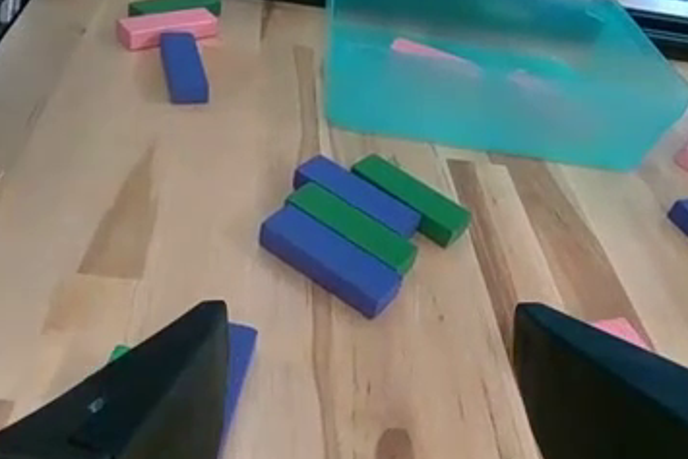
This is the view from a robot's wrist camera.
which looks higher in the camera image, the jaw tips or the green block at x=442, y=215 The green block at x=442, y=215 is higher in the camera image.
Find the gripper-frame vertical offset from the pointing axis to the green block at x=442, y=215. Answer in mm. It's 70 millimetres down.
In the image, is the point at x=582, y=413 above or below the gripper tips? In the image, the point at x=582, y=413 is below the gripper tips.
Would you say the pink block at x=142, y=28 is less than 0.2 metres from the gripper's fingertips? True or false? False
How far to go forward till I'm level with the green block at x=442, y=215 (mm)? Roughly 246 millimetres ahead of the tips.
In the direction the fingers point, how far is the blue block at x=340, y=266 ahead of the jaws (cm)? Approx. 19.4 centimetres.
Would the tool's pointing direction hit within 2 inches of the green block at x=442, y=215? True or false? False
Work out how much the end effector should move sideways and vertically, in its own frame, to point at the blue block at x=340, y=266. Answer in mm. It's 5 millimetres left and 78 millimetres down in the gripper's frame.
